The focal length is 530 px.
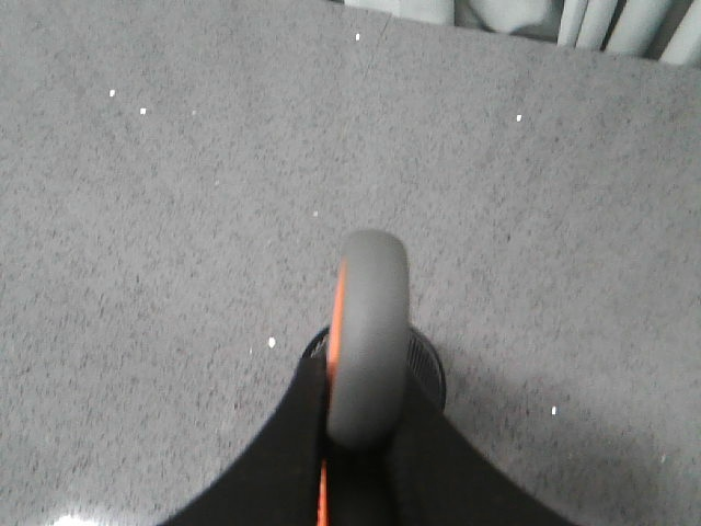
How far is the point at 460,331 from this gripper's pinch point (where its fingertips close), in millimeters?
322

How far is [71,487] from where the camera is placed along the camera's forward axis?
1.247 feet

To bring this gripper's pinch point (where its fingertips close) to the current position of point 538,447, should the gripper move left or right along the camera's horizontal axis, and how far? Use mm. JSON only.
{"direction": "right", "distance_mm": 129}

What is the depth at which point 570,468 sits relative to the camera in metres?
0.374

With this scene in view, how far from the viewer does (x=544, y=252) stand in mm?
458

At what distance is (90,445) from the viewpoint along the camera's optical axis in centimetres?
39.4

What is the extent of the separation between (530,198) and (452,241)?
8.5cm

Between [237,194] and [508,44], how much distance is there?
33.4 centimetres

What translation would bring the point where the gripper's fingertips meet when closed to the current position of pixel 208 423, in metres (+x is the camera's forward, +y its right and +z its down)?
(0.281, -0.109, 0.095)

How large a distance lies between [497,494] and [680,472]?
1.268 ft

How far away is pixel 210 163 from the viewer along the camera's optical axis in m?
0.518

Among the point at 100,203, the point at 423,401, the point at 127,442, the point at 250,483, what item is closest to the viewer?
the point at 250,483

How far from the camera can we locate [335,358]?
8.7cm

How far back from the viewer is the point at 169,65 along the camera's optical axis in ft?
1.922

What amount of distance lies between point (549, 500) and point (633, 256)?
212mm

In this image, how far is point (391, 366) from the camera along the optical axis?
81mm

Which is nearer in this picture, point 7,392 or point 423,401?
point 423,401

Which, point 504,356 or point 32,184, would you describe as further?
point 32,184

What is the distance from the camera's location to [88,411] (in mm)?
406

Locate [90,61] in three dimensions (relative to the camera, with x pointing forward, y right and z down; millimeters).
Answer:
(592, -289, -207)

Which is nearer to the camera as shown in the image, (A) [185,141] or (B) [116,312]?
(B) [116,312]

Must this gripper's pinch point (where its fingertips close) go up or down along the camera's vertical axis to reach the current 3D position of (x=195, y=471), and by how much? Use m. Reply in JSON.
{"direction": "down", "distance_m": 0.124}

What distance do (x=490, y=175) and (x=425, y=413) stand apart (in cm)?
43.8

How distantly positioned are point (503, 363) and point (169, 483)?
25.8 cm

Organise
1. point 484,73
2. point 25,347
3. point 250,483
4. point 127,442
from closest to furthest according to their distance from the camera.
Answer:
point 250,483, point 127,442, point 25,347, point 484,73

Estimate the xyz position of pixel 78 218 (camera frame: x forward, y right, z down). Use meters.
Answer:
(0.491, -0.251, -0.030)

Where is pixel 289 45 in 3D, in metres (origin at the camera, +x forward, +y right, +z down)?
(0.595, -0.072, -0.227)
